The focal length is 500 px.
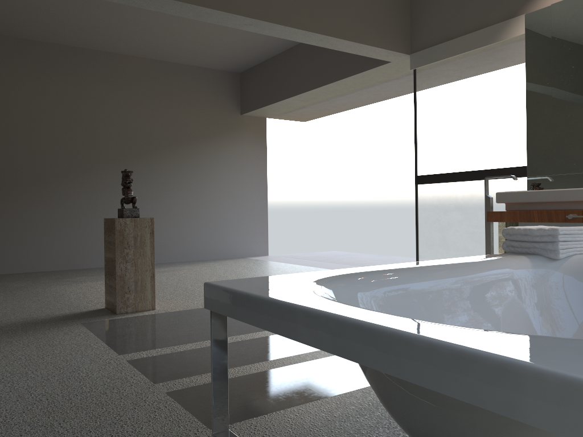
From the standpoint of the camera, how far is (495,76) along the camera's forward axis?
7.03 m

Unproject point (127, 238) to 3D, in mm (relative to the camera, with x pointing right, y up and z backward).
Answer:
(-1200, -181, -3701)

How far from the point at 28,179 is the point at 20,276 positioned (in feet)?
4.21

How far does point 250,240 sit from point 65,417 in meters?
6.49

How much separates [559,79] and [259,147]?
5208 millimetres

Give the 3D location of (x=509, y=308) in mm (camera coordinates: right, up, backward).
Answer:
(914, -399, -2114)

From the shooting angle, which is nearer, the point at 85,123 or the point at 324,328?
the point at 324,328

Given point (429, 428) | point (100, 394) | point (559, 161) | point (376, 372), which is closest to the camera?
point (429, 428)

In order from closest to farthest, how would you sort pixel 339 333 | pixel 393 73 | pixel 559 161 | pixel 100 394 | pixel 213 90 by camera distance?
pixel 339 333 → pixel 100 394 → pixel 559 161 → pixel 393 73 → pixel 213 90

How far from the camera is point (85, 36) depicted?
6.41 meters

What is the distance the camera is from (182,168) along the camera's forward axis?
25.1 feet

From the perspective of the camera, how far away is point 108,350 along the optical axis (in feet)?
8.80

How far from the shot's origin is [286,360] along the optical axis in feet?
8.07

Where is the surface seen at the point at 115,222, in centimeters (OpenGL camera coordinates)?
(-127, -7, -365)

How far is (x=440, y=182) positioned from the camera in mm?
4967

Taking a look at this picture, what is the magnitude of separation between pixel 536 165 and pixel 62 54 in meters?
5.93

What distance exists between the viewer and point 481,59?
1017 centimetres

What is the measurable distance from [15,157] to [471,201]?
6102 millimetres

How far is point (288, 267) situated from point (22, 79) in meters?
4.18

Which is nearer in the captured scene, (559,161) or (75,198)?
(559,161)

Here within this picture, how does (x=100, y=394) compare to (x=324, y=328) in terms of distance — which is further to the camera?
(x=100, y=394)

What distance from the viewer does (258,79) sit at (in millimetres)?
7713

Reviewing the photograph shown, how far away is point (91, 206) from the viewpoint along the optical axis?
6.91 m
